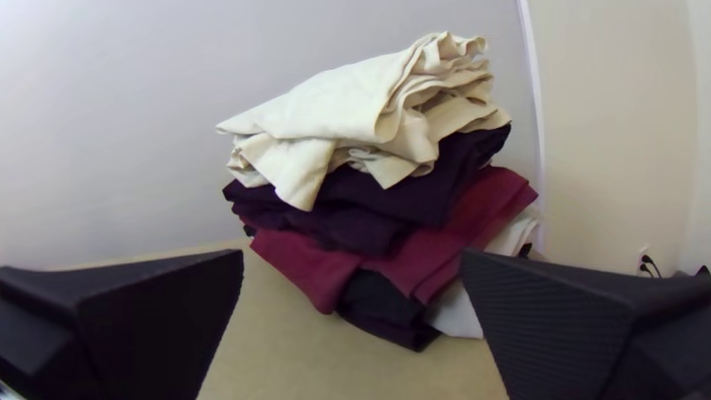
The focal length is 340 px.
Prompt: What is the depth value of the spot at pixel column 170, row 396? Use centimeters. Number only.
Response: 6.2

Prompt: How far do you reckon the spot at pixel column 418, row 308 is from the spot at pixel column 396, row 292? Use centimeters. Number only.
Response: 2.4

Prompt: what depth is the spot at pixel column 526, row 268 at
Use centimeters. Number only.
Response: 7.2

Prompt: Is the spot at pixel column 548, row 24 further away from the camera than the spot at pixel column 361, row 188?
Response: yes

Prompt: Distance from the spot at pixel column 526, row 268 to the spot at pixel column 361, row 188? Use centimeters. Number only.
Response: 21.6

